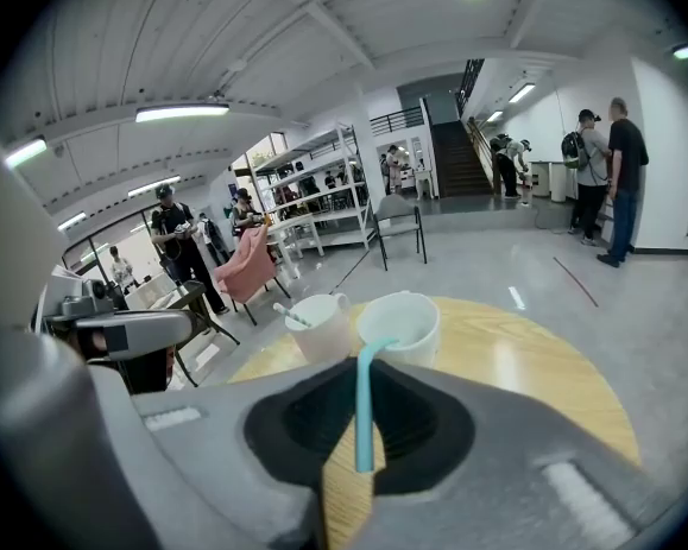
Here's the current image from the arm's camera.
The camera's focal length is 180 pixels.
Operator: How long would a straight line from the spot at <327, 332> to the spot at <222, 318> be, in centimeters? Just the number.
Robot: 264
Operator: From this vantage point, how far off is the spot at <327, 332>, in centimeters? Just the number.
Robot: 24
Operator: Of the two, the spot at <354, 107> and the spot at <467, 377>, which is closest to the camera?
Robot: spot at <467, 377>
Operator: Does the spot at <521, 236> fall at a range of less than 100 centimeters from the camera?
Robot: No
